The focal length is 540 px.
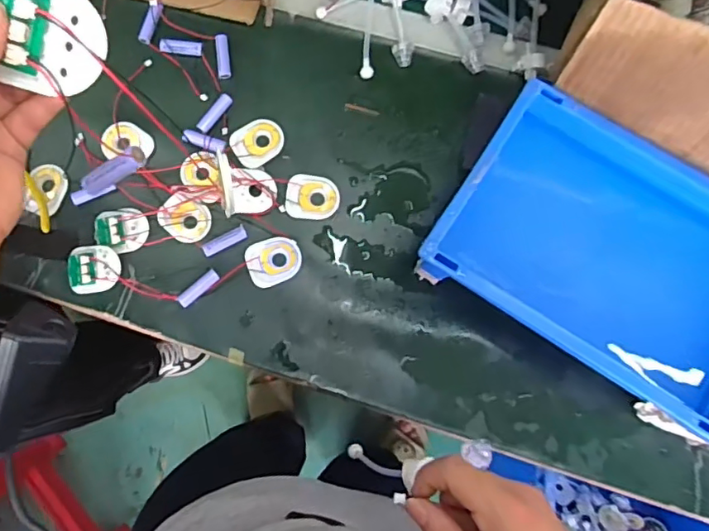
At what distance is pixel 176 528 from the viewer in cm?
41.5

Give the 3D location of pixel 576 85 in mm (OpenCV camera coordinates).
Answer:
(209, -178, 569)

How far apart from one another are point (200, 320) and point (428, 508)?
1.072ft

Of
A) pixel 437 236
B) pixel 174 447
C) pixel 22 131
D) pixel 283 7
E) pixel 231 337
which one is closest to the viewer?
pixel 22 131

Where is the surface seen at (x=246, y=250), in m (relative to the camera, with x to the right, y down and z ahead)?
(-0.122, -0.018, 0.582)

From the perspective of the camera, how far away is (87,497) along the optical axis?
1219 mm

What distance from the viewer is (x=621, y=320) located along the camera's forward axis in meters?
0.626

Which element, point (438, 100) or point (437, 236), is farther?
point (438, 100)

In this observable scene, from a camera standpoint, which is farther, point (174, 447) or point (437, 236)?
point (174, 447)

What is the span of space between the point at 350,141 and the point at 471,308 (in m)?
0.227

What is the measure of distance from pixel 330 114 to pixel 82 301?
1.168 feet

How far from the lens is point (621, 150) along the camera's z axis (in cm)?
57.8

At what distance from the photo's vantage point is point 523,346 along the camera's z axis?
0.613 metres

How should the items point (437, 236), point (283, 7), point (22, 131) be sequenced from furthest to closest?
point (283, 7)
point (437, 236)
point (22, 131)

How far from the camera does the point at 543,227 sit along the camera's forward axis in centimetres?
61.1

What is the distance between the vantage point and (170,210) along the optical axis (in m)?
0.579

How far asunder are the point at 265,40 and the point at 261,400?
91.2cm

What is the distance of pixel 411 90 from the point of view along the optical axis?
0.659 meters

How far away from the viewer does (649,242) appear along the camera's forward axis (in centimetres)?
60.6

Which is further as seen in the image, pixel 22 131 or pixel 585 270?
pixel 585 270

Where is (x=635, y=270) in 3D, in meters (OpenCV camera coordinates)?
(0.277, 0.003, 0.615)

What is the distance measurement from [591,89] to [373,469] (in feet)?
1.423

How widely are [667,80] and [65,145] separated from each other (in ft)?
2.021
